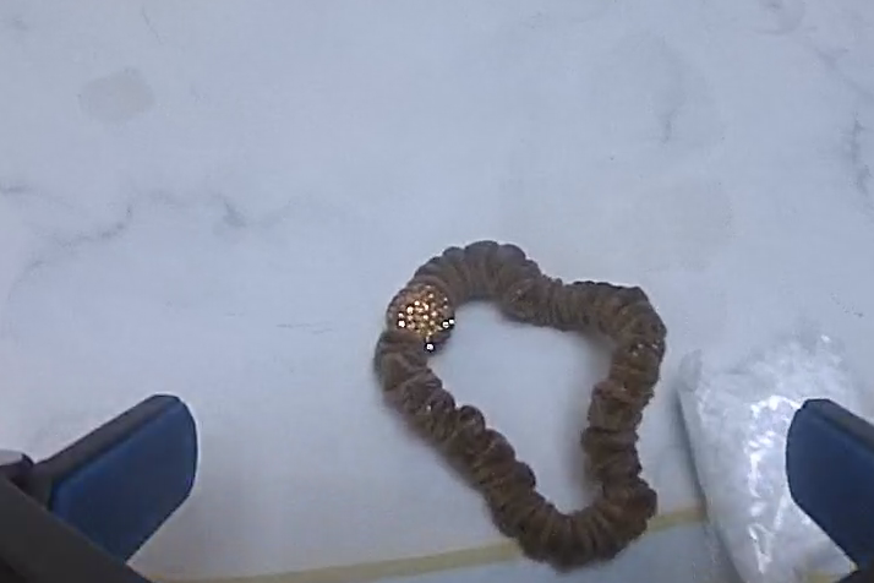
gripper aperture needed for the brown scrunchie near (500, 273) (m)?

About 0.075 meters, judging by the image.

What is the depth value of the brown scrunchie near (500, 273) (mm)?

That's 210 millimeters.

